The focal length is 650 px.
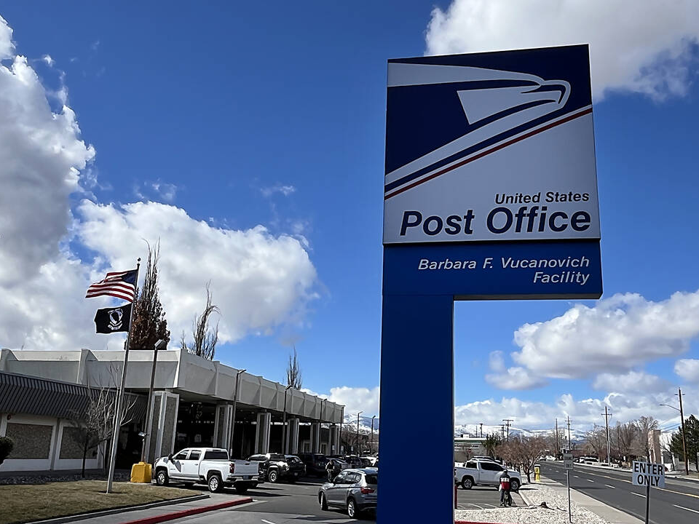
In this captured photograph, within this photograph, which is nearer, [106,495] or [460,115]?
[460,115]

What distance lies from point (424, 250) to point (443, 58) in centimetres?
381

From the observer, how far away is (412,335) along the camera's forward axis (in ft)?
34.7

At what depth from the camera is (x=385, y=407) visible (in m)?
10.2

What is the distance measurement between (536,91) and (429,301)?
4295 mm

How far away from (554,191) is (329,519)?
1430 centimetres

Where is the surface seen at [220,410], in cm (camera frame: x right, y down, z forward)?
(-936, 1085, 4729)

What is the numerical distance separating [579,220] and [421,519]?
5.34m

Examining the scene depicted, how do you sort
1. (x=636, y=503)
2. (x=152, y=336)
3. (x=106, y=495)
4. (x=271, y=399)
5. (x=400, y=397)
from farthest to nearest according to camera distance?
1. (x=152, y=336)
2. (x=271, y=399)
3. (x=636, y=503)
4. (x=106, y=495)
5. (x=400, y=397)

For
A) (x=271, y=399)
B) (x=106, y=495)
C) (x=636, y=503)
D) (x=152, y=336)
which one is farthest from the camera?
(x=152, y=336)

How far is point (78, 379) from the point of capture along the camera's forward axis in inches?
1562

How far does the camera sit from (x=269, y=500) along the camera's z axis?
90.1 ft

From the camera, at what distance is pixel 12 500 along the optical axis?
1941cm

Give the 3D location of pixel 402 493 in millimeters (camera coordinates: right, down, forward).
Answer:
(797, 3500, 9854)

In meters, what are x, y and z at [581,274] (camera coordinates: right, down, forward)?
(3.68, 0.19, 10.40)

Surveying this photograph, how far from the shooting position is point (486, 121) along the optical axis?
1164cm

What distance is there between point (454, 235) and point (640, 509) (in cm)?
2658

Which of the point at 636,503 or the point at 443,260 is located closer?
the point at 443,260

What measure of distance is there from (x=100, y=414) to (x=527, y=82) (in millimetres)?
28864

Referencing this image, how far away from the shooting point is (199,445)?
59.0 meters

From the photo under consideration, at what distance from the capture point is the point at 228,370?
43.8m

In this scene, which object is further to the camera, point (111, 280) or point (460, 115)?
point (111, 280)

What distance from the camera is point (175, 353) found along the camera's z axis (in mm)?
38674
